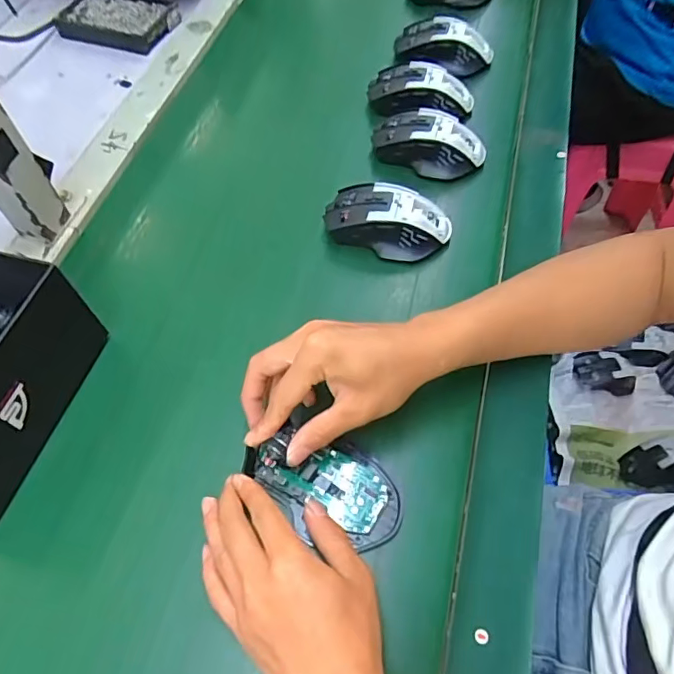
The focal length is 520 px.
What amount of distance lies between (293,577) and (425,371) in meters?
0.156

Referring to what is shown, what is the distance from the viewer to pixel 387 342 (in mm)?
343

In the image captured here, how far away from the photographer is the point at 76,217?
524mm

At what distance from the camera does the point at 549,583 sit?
47.9cm

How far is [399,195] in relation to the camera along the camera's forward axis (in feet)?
1.570

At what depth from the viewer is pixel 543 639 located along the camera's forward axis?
18.03 inches

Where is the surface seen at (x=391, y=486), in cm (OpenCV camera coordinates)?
(4.0, 10.7, 36.5)

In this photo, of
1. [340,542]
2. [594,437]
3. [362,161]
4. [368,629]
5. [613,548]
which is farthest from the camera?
[362,161]

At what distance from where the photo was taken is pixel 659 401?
2.643ft

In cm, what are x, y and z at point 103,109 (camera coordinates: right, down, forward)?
(-27.1, -26.3, 61.3)

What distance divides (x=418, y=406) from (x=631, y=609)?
24.7 centimetres

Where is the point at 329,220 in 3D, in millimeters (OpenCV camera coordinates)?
(-6, -108, 489)

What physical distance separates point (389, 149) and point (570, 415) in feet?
1.636

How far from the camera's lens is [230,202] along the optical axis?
1.214m

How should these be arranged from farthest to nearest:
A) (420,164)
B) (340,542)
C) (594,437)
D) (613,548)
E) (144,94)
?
(594,437) → (144,94) → (420,164) → (613,548) → (340,542)

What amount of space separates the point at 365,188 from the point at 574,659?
44.9 cm

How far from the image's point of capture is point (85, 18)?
2.264 ft

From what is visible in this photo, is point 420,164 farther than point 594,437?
No

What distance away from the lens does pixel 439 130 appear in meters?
0.525

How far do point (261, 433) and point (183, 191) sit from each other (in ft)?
3.092

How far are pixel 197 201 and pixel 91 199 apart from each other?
0.675 metres

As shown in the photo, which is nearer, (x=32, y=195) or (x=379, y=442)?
(x=379, y=442)

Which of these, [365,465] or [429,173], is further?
[429,173]
